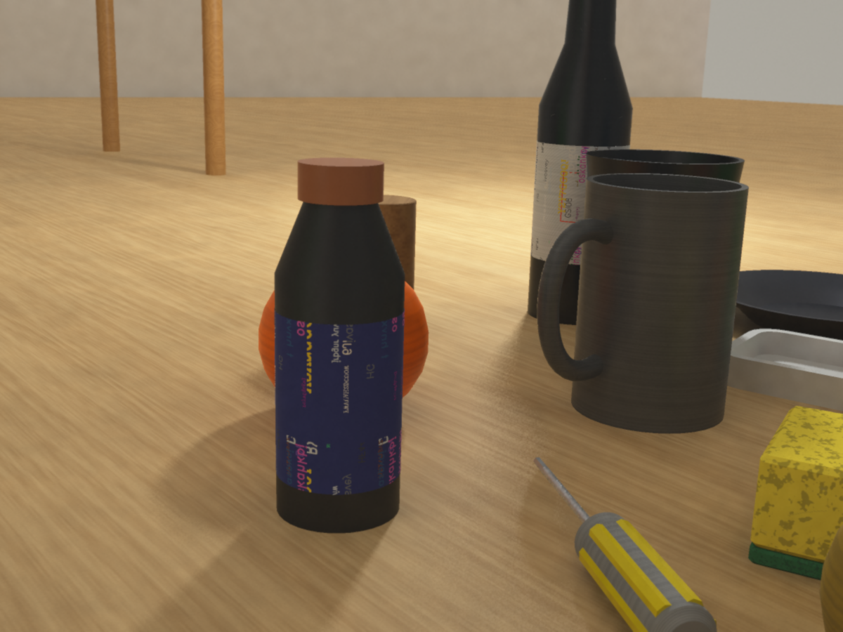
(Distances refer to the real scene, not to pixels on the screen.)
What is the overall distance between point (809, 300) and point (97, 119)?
2.131 metres

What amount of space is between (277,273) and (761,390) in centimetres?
29.2

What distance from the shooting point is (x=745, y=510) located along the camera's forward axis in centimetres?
38.5

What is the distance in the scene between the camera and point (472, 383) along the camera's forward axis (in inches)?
20.77

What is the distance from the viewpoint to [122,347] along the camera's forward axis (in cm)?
57.2

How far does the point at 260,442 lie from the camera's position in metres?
0.439

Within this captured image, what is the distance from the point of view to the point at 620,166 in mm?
558

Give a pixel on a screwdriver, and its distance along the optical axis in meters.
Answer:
[633, 572], 0.295 meters

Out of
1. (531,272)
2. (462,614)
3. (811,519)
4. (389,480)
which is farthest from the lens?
(531,272)

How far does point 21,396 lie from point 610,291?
0.943 feet

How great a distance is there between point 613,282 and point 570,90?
20.7cm

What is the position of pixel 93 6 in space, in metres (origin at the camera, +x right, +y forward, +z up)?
(-1.167, 3.565, 1.102)

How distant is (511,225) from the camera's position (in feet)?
3.413

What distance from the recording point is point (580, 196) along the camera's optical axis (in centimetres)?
63.0

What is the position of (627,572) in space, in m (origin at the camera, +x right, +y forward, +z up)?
(0.061, 0.296, -0.076)

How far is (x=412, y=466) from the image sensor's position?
41.7 cm

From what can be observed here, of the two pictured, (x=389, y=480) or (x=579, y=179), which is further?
(x=579, y=179)
